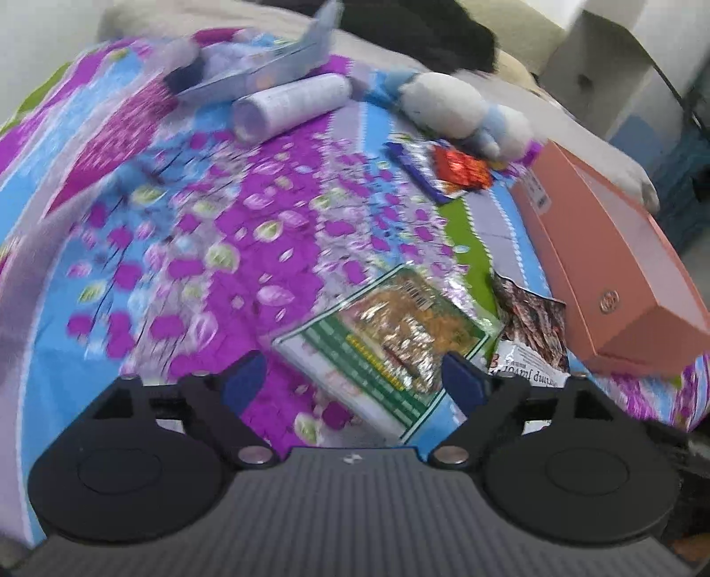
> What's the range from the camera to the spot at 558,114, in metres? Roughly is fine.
That's 0.86 metres.
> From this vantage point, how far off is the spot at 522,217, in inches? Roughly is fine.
The camera is 17 inches from the spot at 522,217.
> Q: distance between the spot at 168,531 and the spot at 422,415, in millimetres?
~182 millimetres
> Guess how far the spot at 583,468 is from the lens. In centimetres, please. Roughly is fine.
Somewhere near 5 centimetres.
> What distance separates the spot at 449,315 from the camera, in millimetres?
Estimated at 253 millimetres.
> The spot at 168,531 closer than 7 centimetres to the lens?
Yes.
